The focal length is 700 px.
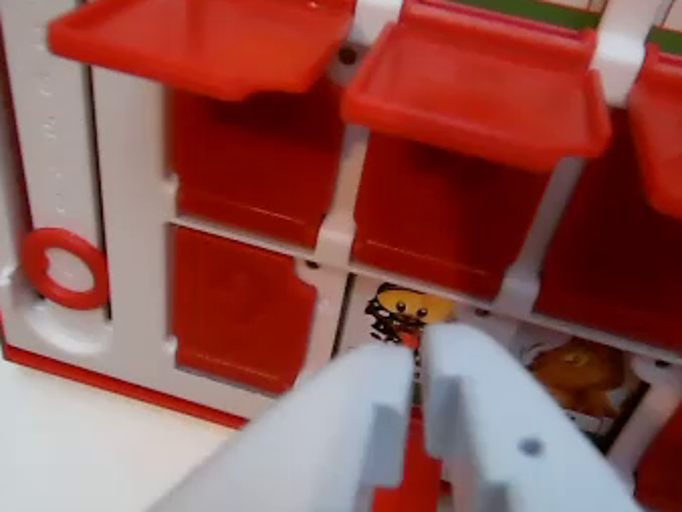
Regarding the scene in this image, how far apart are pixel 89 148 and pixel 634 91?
0.286 ft

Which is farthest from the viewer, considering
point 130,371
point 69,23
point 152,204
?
point 130,371

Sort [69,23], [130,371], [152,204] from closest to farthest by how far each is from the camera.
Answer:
[69,23] → [152,204] → [130,371]

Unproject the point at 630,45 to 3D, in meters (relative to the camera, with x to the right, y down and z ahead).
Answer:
(0.037, -0.027, 0.089)

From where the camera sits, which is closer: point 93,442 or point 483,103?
point 483,103

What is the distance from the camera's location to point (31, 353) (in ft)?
0.521

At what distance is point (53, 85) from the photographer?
0.380ft

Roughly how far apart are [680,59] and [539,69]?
0.019m

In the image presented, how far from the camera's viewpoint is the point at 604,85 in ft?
0.298

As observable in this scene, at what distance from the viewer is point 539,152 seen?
0.068 meters

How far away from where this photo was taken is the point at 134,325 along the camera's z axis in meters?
0.143

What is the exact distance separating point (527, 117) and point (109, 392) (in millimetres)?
119

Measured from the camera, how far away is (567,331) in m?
0.114

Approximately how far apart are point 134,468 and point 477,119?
0.126 meters

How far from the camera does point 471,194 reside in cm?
10.7

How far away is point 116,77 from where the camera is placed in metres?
0.110

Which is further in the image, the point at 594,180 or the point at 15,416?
the point at 15,416

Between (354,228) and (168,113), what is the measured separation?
0.035 m

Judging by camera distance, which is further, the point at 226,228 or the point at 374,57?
the point at 226,228

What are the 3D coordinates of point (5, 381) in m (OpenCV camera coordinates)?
(-0.080, 0.030, 0.167)

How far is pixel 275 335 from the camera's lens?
13.5 cm

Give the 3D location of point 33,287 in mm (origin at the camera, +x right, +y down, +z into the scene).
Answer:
(-65, 7, 149)

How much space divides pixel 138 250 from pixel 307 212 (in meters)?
0.035
